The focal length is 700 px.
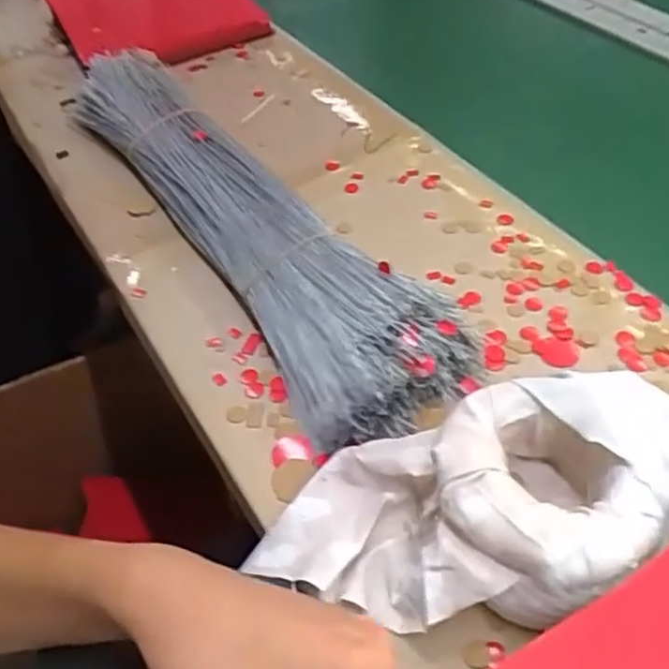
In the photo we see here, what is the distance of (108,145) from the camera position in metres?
0.712

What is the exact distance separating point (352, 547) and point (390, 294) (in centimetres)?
17.5

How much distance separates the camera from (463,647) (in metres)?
0.368

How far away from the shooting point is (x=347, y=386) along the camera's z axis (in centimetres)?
44.7

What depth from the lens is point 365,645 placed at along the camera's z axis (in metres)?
0.238

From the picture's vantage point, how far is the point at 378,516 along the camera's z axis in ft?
1.342

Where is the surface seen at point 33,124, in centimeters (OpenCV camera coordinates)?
(-33.0, -23.0, 76.4)

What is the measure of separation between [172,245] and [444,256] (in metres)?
0.235

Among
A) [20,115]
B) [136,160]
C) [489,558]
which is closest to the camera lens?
[489,558]

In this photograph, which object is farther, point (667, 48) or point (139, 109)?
point (667, 48)

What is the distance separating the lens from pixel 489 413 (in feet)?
1.293

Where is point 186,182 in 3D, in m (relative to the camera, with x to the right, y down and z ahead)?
(-0.128, -0.132, 0.606)

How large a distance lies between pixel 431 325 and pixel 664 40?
0.536 metres

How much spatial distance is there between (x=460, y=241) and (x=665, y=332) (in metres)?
0.177

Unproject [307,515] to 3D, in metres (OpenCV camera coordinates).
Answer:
(-0.016, 0.109, 0.419)

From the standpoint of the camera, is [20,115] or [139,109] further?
[20,115]

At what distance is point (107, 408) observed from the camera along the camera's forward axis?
3.073 feet

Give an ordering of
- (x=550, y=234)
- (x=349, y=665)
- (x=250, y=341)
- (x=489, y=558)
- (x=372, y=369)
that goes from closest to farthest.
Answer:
(x=349, y=665) → (x=489, y=558) → (x=372, y=369) → (x=250, y=341) → (x=550, y=234)

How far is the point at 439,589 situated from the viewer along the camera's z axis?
360 millimetres

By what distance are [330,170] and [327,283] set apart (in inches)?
8.87

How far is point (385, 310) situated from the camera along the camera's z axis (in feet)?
1.558

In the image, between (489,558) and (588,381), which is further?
(588,381)

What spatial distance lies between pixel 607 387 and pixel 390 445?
13.3 cm
